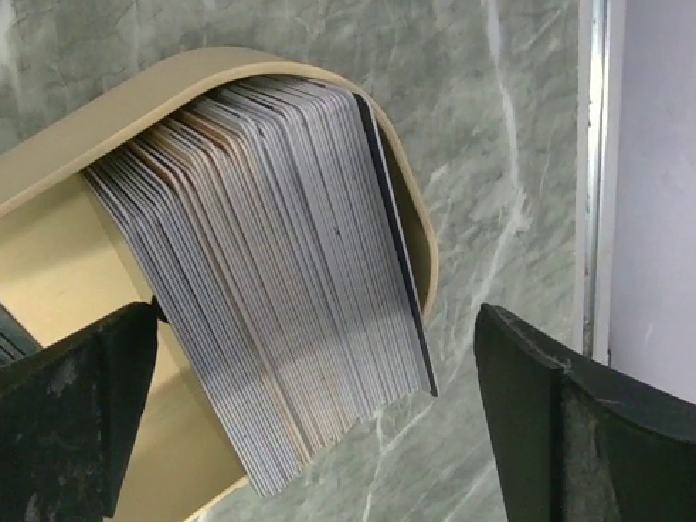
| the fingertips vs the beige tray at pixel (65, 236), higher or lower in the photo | lower |
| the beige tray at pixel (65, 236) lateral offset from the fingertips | 6.7cm left |
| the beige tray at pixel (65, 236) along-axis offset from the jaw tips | 2.5cm |
